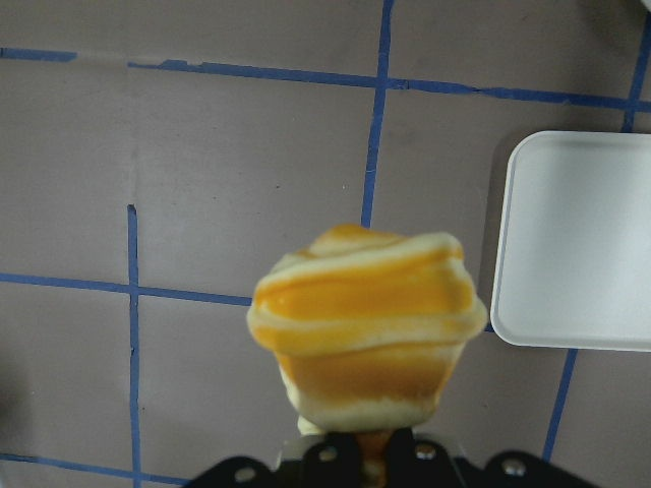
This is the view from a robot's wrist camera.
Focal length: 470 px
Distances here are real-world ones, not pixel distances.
Prompt: Distance between the point at (475, 193) and the point at (379, 116) please
Roughly is fine.
Response: 12 cm

Prompt: which is deeper the point at (473, 24) or the point at (113, 282)
Response: the point at (113, 282)

Prompt: Taking 70 cm as the threshold, is the point at (167, 139) beyond it from the camera? True or false?
Response: false

Prompt: Need depth of the point at (84, 101) from the camera. Roughly is fine.
Response: 47 cm

Prompt: What's the camera depth reading for the point at (475, 193)? Roughly is fine.
Response: 47 cm

Prompt: What's the distance to the point at (163, 58) from the camera position? Roughly is fine.
Response: 46 cm

Prompt: Tell me how far into the scene the point at (379, 116) sits, measured from the camera. Roughly is fine.
Response: 46 cm

